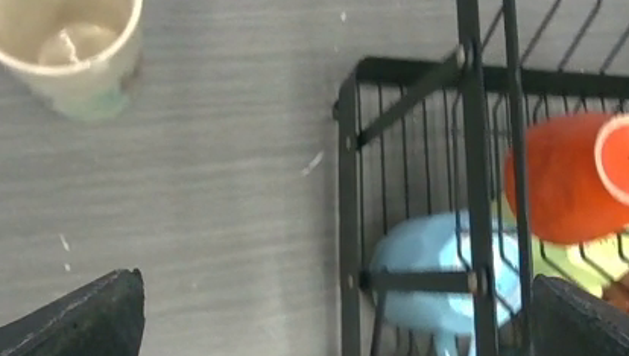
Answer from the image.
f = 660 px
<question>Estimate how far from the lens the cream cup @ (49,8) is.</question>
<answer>44.8 cm</answer>
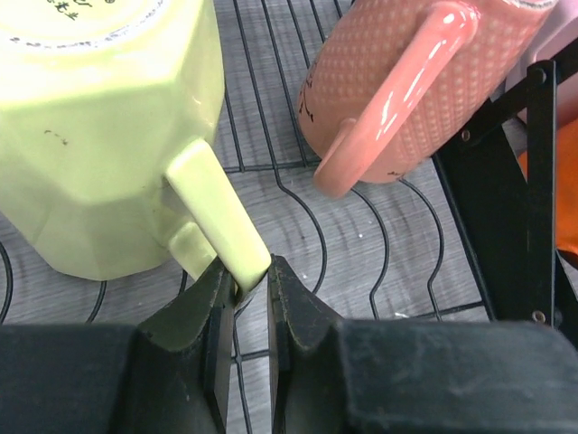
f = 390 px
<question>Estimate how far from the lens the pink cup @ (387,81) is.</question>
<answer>14.0 cm</answer>
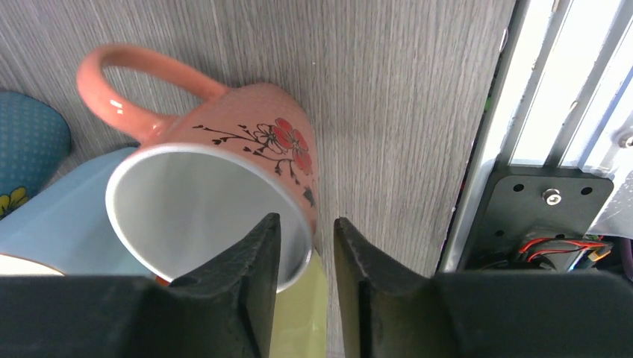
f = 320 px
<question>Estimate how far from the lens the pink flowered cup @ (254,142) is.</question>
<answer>11.4 cm</answer>
